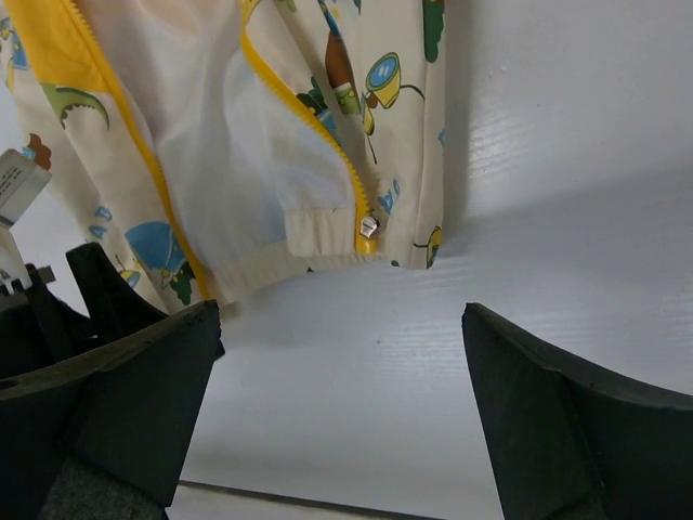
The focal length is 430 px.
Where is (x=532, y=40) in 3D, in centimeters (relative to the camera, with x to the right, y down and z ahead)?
(8.3, -10.2, 19.8)

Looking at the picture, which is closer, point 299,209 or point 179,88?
point 299,209

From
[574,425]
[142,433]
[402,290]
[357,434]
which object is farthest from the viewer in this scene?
[357,434]

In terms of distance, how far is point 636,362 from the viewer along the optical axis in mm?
211

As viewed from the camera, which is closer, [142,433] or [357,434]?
[142,433]

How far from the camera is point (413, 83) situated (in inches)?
7.42

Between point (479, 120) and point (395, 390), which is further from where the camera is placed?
point (395, 390)

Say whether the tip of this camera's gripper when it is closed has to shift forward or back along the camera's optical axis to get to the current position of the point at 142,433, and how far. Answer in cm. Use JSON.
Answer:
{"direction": "back", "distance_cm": 5.3}

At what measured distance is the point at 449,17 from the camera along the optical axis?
21.3 centimetres

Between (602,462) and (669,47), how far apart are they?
0.19 metres

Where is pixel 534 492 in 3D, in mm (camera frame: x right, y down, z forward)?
(38, 50, 89)

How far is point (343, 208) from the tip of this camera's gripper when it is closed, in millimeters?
92

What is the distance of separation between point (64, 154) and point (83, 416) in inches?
12.98

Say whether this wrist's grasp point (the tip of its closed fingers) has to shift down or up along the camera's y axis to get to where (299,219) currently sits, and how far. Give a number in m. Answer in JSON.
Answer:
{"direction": "up", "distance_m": 0.040}

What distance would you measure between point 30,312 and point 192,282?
4.44 inches

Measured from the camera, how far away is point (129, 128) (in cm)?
29.1

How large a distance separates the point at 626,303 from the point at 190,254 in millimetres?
283

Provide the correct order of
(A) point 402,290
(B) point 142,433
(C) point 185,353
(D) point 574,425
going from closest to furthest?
1. (D) point 574,425
2. (B) point 142,433
3. (C) point 185,353
4. (A) point 402,290

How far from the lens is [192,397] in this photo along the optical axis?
0.12 meters

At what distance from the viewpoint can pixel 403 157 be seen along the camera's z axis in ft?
0.66

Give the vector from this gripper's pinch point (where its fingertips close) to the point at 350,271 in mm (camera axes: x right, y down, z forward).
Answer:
(2, -10, 131)

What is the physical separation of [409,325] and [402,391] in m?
0.05

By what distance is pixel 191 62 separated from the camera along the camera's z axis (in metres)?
0.27

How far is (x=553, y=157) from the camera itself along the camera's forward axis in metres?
0.21

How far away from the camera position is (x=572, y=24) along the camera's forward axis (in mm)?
189

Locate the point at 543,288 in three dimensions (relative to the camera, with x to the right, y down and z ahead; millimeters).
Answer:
(99, 17, 224)

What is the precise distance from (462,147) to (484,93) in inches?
1.12
